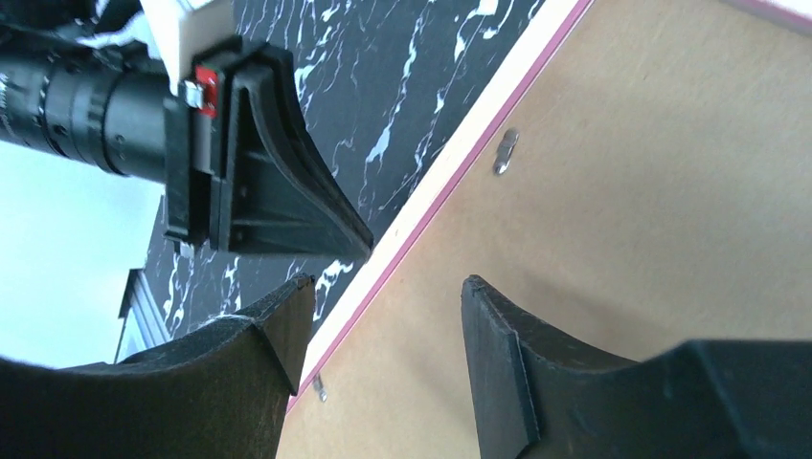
- To get my fingers lined up with the small metal clip at (511, 134), which way and how far do I move sideways? Round it.
- right: 6 centimetres
- Please estimate how far the small metal clip at (511, 134) lies ahead of the gripper tips along its pointing axis. Round it.
- 9 centimetres
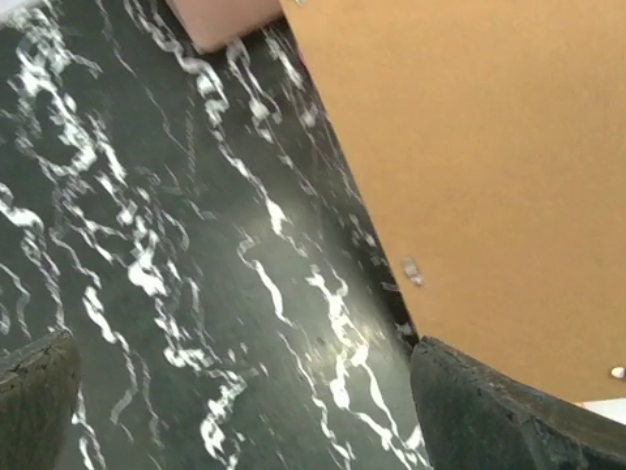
- To get my fingers lined up with the brown board at (571, 93), which way and how far do I move sideways? Round it.
- right: 17 centimetres
- Please estimate how far the brown board at (571, 93) lies ahead of the gripper tips along its pointing axis. Round it.
- 18 centimetres
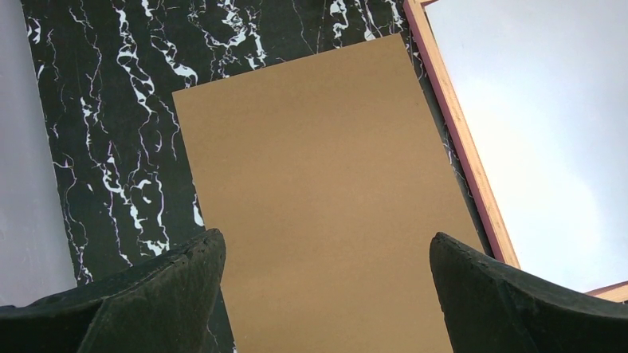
- To get my fingers lined up with the brown backing board at (625, 291), which way and how far do I move sideways? Round it.
- right: 34 centimetres
- Please estimate how far the brown backing board at (625, 291) lies ahead of the gripper tips along its pointing axis. Round it.
- 8 centimetres
